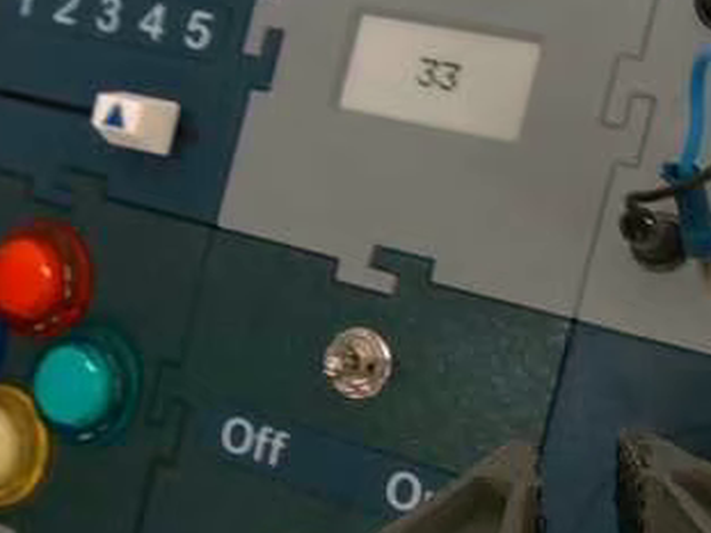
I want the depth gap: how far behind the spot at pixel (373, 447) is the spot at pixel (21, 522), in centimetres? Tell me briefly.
Roughly 4.4 centimeters farther from the camera.
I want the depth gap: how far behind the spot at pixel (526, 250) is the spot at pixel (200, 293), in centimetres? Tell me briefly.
Roughly 3.8 centimeters farther from the camera.
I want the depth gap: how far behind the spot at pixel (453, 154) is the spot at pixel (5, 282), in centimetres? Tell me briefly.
Roughly 4.3 centimeters farther from the camera.
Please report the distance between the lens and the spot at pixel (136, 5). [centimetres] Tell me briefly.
It's 28.6 centimeters away.
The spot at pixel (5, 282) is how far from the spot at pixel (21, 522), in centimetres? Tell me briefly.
It's about 6.7 centimeters.
